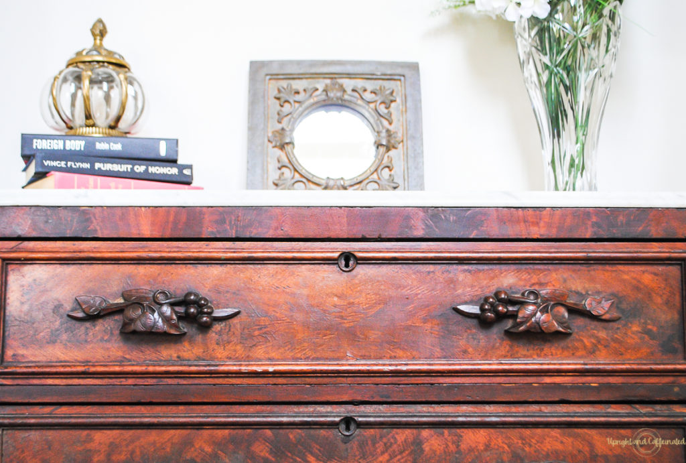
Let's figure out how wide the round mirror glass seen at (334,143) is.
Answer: Roughly 118 millimetres.
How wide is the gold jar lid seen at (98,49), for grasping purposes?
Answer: Just about 76 millimetres.
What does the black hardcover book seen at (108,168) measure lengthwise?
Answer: It's 217 millimetres long.
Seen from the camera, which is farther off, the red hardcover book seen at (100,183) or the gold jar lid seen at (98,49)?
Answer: The gold jar lid is more distant.
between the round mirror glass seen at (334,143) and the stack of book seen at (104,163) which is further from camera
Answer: It would be the round mirror glass.
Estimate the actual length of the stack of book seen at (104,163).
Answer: I'd guess 226 millimetres.
